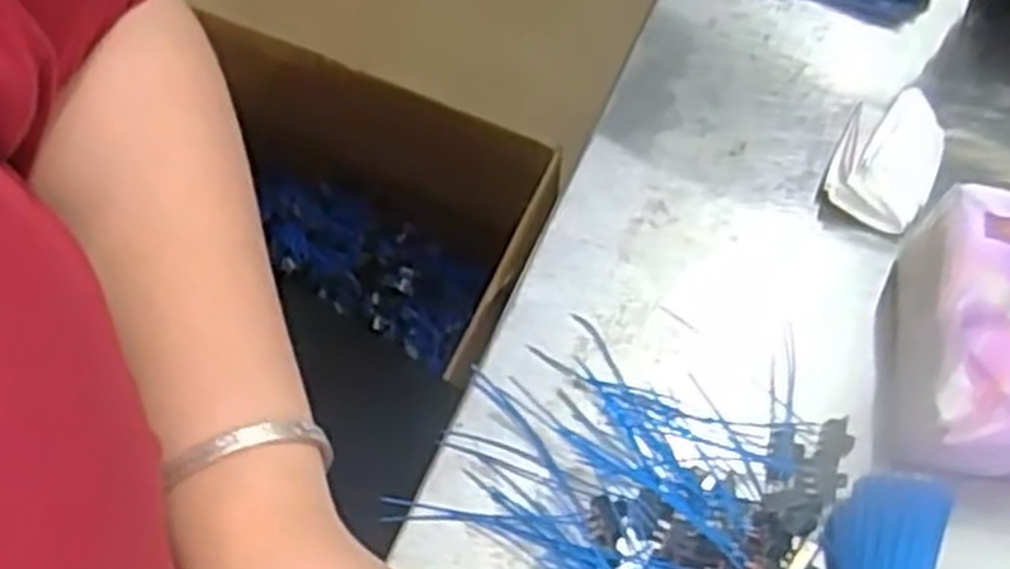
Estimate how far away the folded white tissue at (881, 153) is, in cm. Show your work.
Opposite edges: (921, 91), (856, 223)
Actual size ≈ 5.9 cm
Size in pixels = √((921 − 856)² + (223 − 91)²) = 147 px
Focal length ≈ 1000 px
Distance = focal length × actual size ÷ size in pixels = 1000 × 5.9 ÷ 147 = 40.1 cm
